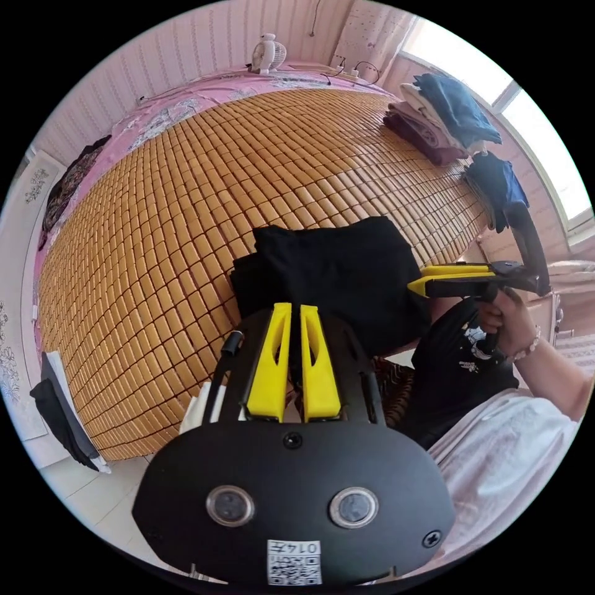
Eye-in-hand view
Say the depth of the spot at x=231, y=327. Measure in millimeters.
244
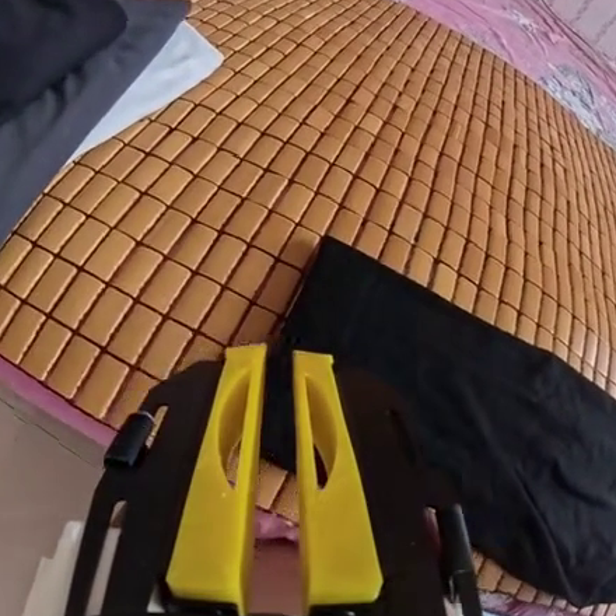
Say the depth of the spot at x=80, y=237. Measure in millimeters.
270
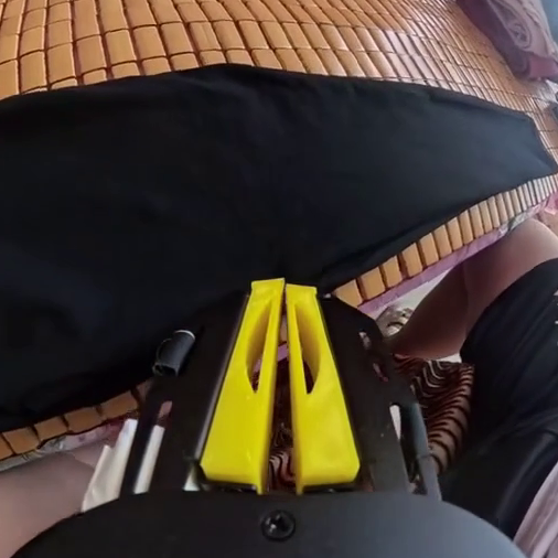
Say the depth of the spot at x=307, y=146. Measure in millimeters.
227
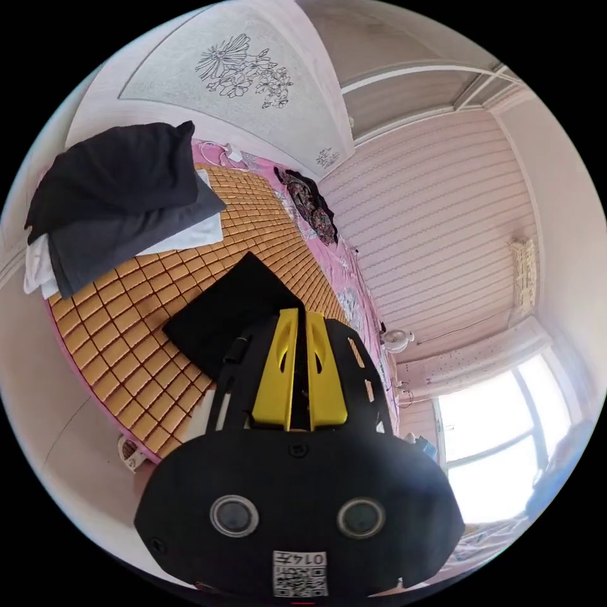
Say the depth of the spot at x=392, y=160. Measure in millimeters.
1279
